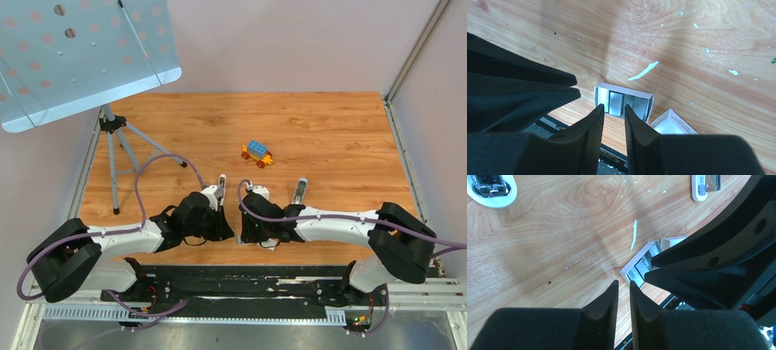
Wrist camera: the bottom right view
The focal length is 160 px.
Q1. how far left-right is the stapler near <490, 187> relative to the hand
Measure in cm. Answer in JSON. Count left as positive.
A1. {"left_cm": 8.4}

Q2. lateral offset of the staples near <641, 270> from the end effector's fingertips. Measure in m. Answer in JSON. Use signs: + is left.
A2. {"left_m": -0.019}

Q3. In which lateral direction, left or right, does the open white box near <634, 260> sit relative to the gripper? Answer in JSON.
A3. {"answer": "right"}

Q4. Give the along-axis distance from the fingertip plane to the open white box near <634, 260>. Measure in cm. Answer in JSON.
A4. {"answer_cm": 3.7}

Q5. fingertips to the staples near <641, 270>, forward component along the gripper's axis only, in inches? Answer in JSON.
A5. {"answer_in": 1.0}

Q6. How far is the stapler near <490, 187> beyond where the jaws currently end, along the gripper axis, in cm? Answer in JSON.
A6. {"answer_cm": 1.7}

